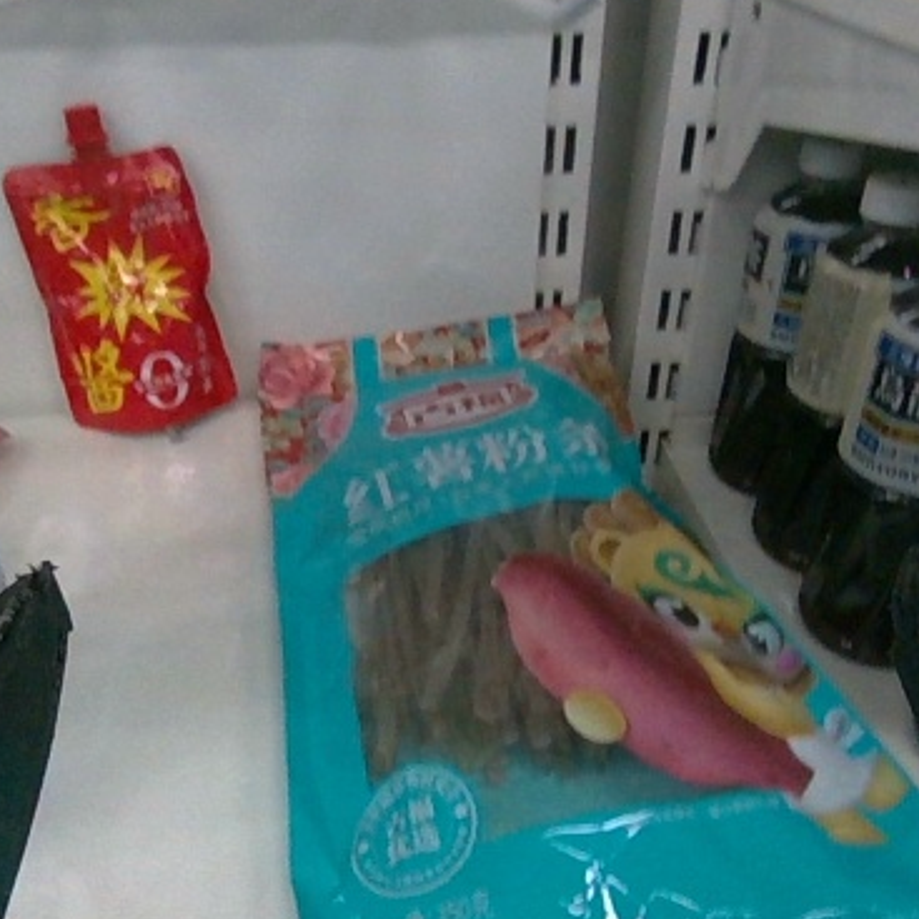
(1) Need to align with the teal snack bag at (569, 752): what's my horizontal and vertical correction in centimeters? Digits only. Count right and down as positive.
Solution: (+5.2, +19.4)
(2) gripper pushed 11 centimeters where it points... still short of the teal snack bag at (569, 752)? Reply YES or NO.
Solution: YES
